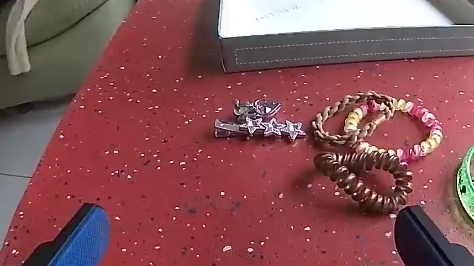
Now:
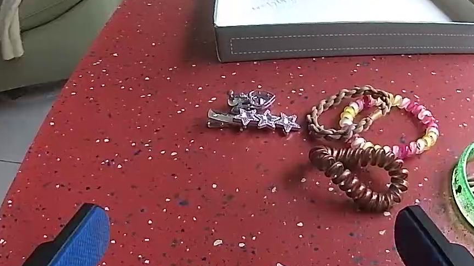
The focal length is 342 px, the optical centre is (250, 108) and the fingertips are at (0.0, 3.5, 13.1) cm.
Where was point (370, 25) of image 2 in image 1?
[372, 31]
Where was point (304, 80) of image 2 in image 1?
[308, 87]
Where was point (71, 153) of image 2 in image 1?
[81, 164]
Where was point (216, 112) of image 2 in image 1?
[223, 122]
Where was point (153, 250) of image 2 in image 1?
[163, 257]
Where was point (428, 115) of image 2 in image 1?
[432, 118]
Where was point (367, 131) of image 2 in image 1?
[371, 135]
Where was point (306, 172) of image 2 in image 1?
[312, 178]
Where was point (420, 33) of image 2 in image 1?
[422, 37]
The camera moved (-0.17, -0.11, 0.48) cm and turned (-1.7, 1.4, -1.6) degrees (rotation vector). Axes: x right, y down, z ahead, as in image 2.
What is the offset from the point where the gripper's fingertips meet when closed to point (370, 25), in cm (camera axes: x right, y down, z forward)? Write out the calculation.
In image 1: (372, 31)
Lens distortion: too large to triangulate
Estimated depth ~ 27.3 cm
Right of the camera ~ 10.3 cm
Down from the camera ~ -7.1 cm
From the fingertips = (right, down, depth) - fingertips = (10.3, -7.1, 27.3) - (0.0, 3.5, 13.1) = (10.3, -10.6, 14.2) cm
If I closed now, would that point be between the fingertips? no
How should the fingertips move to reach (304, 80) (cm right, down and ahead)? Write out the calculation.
In image 1: (308, 87)
Lens distortion: small
Without the rotation = (308, 87) rotated by (1.7, -1.4, 1.6) degrees = (300, 78)
Shift in x = 300 - 304 = -4 px, too small to triangulate
Estimated depth ~ 27.4 cm
Right of the camera = (x - centre x) * depth / focal length = (304 - 250) * 27.4 / 342 = 4.3 cm
Down from the camera = (y - centre y) * depth / focal length = (80 - 108) * 27.4 / 342 = -2.2 cm
From the fingertips = (right, down, depth) - fingertips = (4.3, -2.2, 27.4) - (0.0, 3.5, 13.1) = (4.3, -5.7, 14.3) cm
If I closed now, would that point be between the fingertips? no
